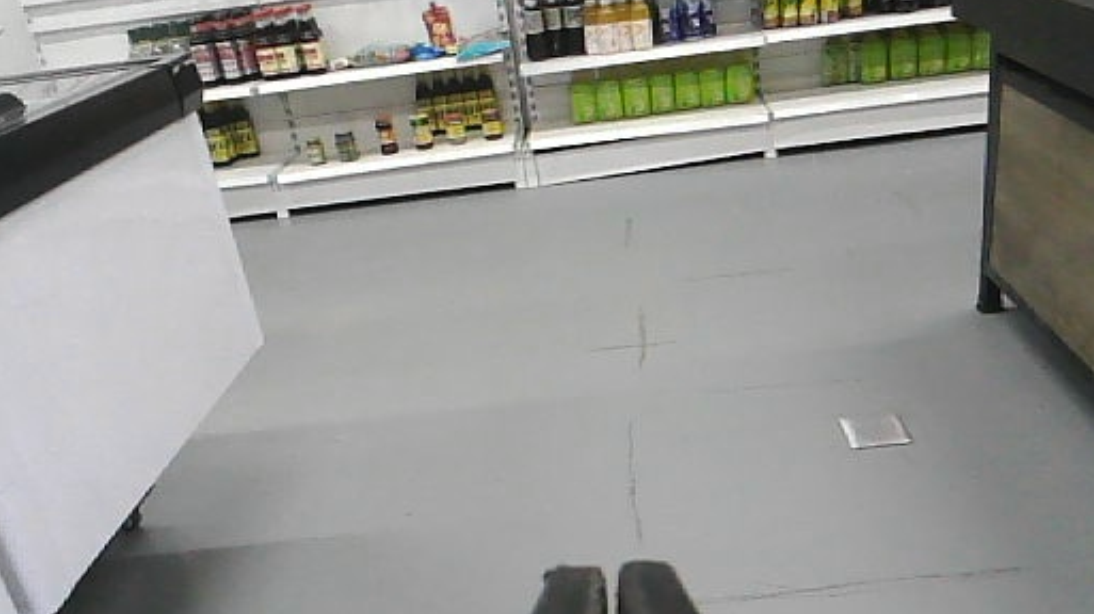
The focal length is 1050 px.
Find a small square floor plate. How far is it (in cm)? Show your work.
Position in the image: (866, 433)
Edge pixels: (844, 434), (905, 428)
Span in the image = √((905 - 844)² + (434 - 428)²) = 61 px
Actual span ≈ 11.6 cm
Distance from the camera = focal length · actual span / span in the image = 1050 · 11.6 / 61 = 199.7 cm
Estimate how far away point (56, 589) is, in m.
1.254
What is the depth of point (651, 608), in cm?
10.4
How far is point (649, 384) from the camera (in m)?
2.328
